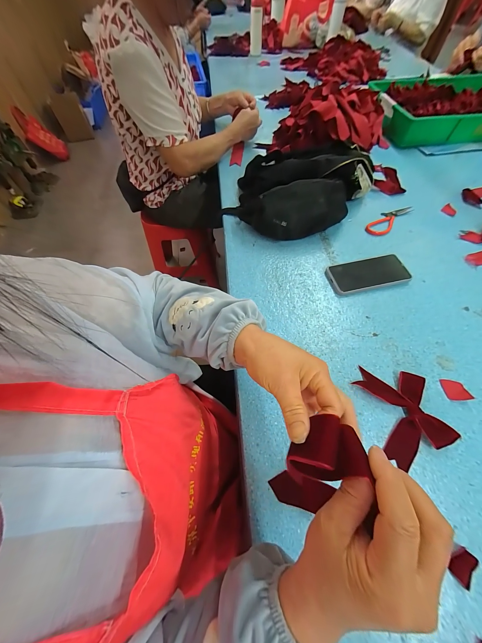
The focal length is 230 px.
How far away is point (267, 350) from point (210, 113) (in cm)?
105.3

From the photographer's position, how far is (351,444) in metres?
0.18

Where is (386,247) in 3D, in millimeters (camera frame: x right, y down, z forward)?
(345, -176, 537)

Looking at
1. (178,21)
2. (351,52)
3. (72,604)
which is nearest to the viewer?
(72,604)

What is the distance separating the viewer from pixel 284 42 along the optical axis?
1395 millimetres

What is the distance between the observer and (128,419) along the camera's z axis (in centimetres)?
22.2

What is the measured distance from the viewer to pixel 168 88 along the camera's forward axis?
22.79 inches

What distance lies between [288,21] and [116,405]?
214.9cm

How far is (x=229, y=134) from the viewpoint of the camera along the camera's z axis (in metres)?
0.69

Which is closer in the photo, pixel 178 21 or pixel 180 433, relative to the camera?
pixel 180 433

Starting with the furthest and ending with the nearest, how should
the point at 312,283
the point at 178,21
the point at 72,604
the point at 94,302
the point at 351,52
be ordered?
the point at 351,52
the point at 178,21
the point at 312,283
the point at 94,302
the point at 72,604

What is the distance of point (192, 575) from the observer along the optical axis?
311mm

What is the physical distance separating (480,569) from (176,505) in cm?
36.7

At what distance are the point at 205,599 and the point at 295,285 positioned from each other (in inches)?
18.48

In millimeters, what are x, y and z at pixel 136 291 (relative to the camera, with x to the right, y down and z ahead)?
(-136, -39, 294)

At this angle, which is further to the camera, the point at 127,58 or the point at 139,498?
the point at 127,58

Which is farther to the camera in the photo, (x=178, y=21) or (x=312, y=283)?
(x=178, y=21)

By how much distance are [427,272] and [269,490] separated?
0.53m

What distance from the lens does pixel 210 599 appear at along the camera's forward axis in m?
0.22

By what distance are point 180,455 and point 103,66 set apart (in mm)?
865

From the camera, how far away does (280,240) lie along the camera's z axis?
56.3cm

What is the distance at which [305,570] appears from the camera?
16.7 centimetres

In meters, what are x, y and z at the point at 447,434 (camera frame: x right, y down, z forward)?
(0.296, 0.163, 0.324)
